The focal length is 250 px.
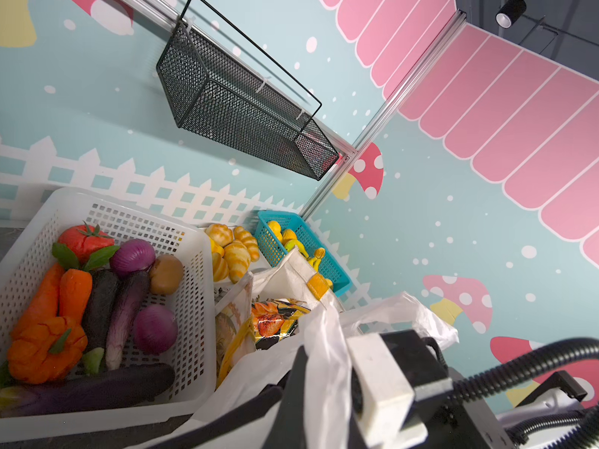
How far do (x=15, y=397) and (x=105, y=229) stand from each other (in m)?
0.277

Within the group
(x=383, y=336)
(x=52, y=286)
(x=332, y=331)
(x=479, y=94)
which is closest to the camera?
(x=332, y=331)

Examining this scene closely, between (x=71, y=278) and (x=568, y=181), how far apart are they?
1048mm

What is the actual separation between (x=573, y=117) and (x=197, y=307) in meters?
0.969

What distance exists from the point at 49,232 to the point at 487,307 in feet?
3.156

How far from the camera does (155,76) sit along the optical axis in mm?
458

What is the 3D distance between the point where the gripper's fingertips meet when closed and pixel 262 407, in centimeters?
7.0

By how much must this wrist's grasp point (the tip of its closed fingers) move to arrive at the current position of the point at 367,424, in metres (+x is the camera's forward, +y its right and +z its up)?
(0.000, 0.021, -0.023)

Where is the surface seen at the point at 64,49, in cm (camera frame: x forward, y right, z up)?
(37.9, -33.9, 23.8)

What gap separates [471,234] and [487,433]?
26.75 inches

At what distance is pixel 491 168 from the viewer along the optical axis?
68.1 cm

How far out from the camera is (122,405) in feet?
1.181

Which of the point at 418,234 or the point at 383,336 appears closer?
the point at 383,336

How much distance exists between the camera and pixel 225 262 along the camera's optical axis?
0.665 m

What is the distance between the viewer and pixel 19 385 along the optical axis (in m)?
0.307

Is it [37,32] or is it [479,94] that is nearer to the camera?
[37,32]

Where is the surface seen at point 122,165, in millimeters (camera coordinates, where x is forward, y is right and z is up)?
(533, -360, 114)

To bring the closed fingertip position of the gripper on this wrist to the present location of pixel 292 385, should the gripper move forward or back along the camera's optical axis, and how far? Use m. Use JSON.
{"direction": "back", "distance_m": 0.022}

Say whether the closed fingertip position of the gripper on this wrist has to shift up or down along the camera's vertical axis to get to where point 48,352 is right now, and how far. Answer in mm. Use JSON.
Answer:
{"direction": "down", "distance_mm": 93}

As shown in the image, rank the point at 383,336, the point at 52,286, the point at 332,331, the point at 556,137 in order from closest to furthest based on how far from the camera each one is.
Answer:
the point at 332,331 < the point at 383,336 < the point at 52,286 < the point at 556,137

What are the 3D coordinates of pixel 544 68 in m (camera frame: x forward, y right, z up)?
(0.621, 0.662, 0.392)

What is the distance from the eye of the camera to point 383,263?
0.852 m

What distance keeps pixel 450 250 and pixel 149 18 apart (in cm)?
84.2

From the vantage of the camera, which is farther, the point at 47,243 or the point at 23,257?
the point at 47,243

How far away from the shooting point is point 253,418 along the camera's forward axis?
137 millimetres

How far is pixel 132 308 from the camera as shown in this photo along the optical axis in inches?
17.50

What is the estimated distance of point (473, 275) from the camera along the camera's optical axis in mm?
690
